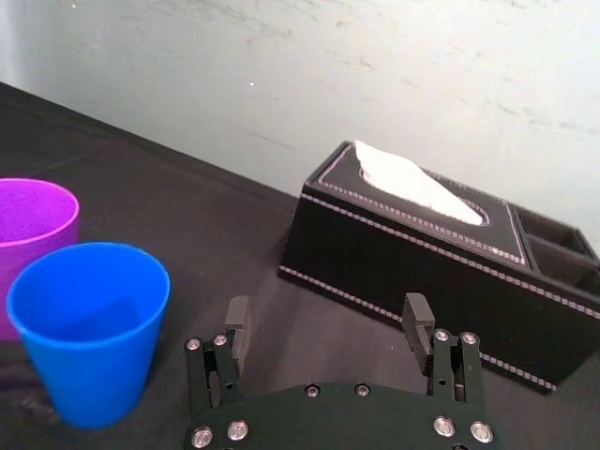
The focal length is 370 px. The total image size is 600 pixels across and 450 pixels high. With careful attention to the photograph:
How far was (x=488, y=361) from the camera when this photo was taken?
0.961 feet

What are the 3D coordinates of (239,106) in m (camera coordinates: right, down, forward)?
(-0.122, -0.236, 0.699)

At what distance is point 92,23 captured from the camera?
725 mm

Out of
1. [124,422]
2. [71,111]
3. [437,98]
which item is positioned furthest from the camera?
[437,98]

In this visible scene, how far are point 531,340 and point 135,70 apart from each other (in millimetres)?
802

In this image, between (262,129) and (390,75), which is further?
(262,129)

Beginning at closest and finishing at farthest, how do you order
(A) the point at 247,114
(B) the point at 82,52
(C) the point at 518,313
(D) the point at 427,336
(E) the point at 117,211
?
(D) the point at 427,336
(C) the point at 518,313
(E) the point at 117,211
(A) the point at 247,114
(B) the point at 82,52

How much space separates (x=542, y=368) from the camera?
27.9 cm

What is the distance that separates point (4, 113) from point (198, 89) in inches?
13.34

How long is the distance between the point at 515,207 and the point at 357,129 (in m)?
0.355

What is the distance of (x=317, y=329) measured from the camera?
0.288 metres

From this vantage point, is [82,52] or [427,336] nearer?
[427,336]

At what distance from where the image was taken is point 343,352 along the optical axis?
0.276 meters

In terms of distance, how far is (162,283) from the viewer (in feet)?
0.597

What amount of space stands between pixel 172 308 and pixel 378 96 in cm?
49.3

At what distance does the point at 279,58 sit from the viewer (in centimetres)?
63.4

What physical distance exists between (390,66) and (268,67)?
8.33 inches

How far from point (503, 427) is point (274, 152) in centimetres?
58.3

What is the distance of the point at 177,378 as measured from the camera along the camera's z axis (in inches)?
8.90

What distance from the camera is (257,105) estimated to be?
687 mm

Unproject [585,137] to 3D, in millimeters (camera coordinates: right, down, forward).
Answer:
(417, -138, 540)

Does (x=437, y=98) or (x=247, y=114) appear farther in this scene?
(x=247, y=114)

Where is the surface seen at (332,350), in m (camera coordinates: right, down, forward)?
(0.021, 0.089, 0.275)
